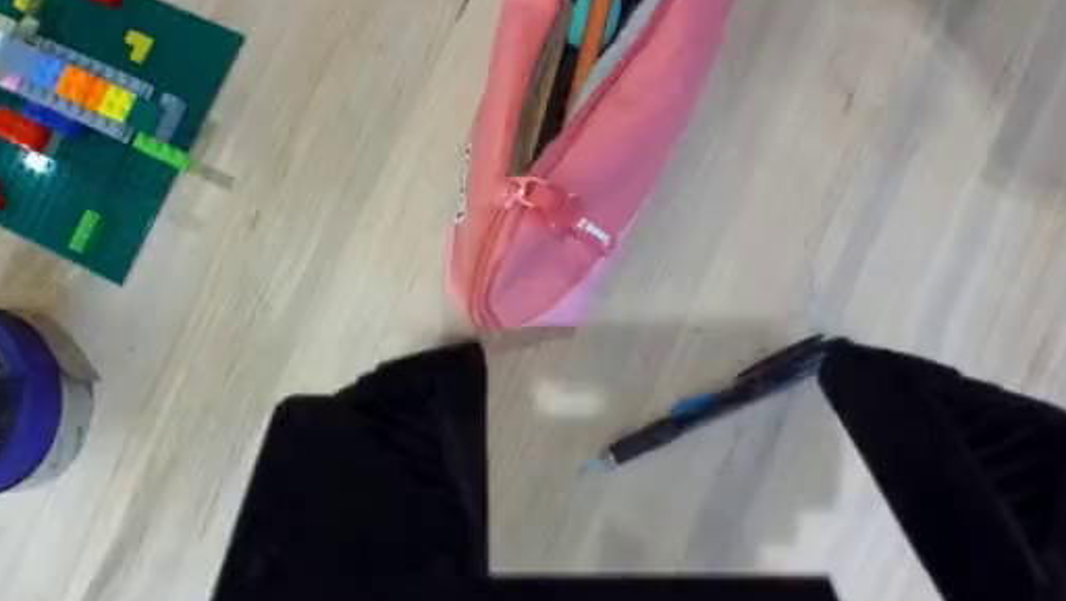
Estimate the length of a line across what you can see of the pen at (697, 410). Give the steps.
Physical size ≈ 13.3 cm
Edge pixels: (586, 467), (827, 346)
Apparent size = √((827 − 586)² + (467 − 346)²) = 270 px
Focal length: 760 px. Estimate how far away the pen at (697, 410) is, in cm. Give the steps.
Distance from the camera = focal length × physical size ÷ apparent size = 760 × 13.3 ÷ 270 = 37.4 cm
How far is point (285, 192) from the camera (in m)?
0.43
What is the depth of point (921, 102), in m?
0.39
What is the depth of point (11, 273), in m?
0.44
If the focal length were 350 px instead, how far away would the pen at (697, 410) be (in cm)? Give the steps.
Distance from the camera = focal length × physical size ÷ apparent size = 350 × 13.3 ÷ 270 = 17.2 cm
